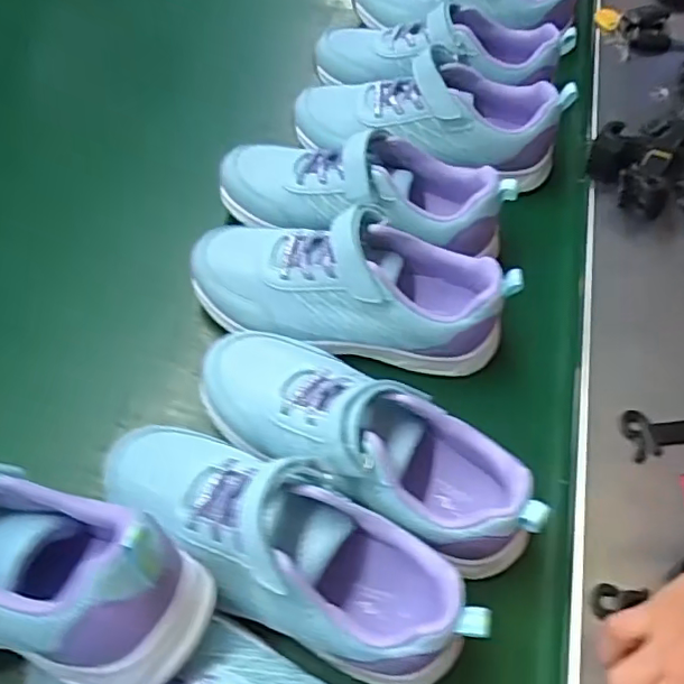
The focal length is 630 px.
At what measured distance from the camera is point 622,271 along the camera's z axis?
55.6cm

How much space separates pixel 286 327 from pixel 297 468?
0.15m

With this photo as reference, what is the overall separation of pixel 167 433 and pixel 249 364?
0.07 m

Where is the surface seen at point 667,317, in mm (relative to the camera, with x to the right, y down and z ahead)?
(284, -21, 551)

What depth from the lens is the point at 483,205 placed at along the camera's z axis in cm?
47.4

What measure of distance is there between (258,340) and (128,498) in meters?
0.13

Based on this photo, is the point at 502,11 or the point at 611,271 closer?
the point at 611,271

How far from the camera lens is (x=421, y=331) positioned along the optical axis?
0.45 meters

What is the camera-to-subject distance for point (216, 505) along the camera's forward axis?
1.199 ft

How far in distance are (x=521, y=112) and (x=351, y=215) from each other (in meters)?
0.24

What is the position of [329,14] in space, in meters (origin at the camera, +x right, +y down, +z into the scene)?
(-0.015, -0.391, 0.752)

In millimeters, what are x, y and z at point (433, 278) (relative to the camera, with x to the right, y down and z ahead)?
(71, -49, 493)

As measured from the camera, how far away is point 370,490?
370 mm

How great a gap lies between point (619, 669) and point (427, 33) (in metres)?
0.53

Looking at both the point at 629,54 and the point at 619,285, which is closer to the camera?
the point at 619,285

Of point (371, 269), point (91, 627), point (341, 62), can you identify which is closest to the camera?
point (91, 627)

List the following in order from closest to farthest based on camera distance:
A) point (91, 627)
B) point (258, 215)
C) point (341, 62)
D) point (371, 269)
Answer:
point (91, 627) < point (371, 269) < point (258, 215) < point (341, 62)

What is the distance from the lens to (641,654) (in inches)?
12.43

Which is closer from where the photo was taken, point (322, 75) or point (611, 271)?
point (611, 271)

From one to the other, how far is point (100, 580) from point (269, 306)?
0.24 metres

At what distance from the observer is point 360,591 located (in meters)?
0.38

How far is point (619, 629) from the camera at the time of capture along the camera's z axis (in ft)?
1.07

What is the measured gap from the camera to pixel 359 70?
1.999 feet
